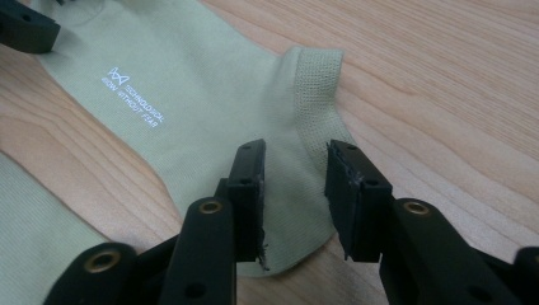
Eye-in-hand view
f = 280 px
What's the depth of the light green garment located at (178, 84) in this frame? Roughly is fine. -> 135 millimeters
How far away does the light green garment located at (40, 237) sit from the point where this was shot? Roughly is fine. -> 106 millimeters
